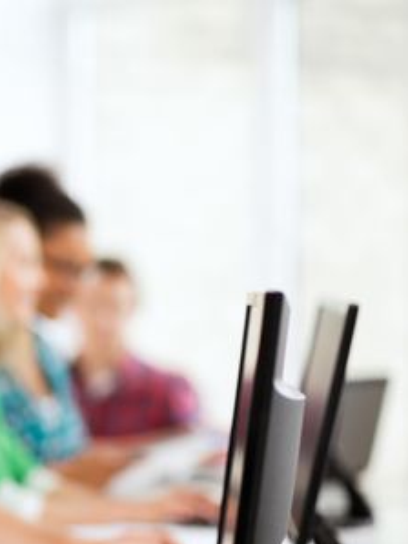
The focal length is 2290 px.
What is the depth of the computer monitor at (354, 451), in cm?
346.9
